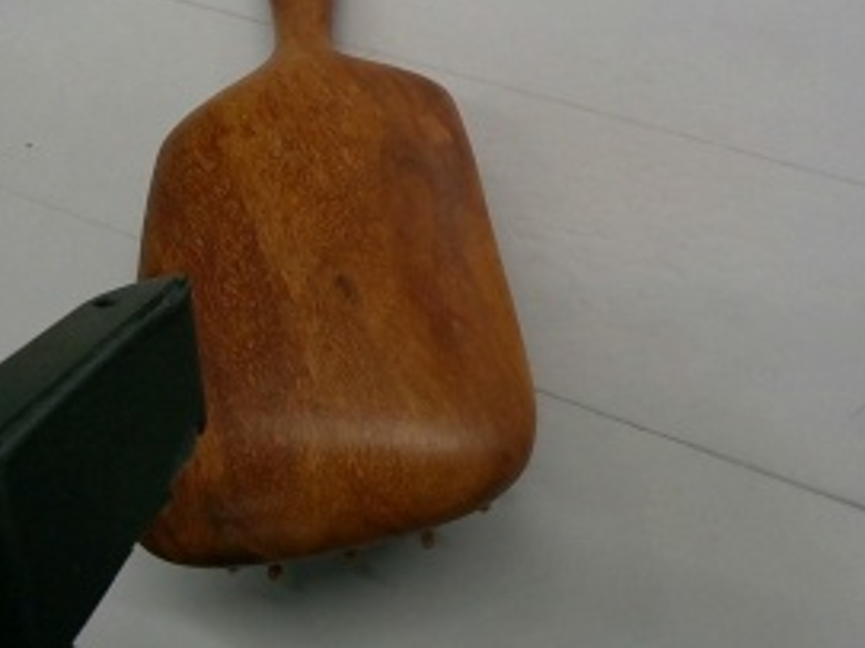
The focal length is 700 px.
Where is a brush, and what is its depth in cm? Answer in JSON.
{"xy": [330, 308], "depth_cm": 14.2}
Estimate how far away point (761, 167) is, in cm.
21.2
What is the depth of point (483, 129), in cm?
22.4
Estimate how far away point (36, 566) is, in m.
0.06
